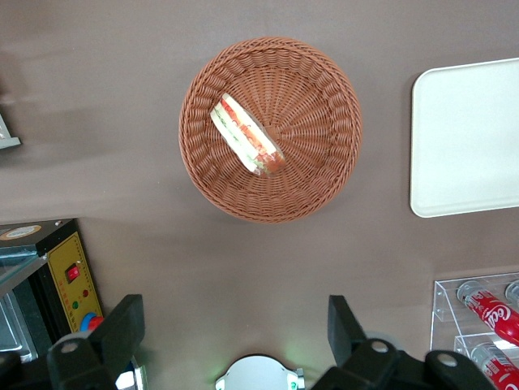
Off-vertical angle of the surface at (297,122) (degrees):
87°
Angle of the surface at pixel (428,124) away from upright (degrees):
89°
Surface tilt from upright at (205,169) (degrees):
30°
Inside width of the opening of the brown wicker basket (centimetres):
27.3 centimeters
